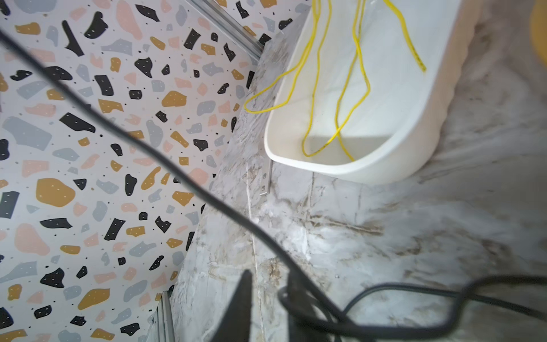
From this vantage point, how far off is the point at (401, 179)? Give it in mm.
157 millimeters.

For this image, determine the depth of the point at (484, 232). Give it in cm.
11.3 centimeters.

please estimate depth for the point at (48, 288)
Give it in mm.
429 millimeters.

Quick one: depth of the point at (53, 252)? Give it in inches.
16.9 inches.

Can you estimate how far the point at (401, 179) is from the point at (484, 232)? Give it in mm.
55 millimeters.

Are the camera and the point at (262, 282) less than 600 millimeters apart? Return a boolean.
True

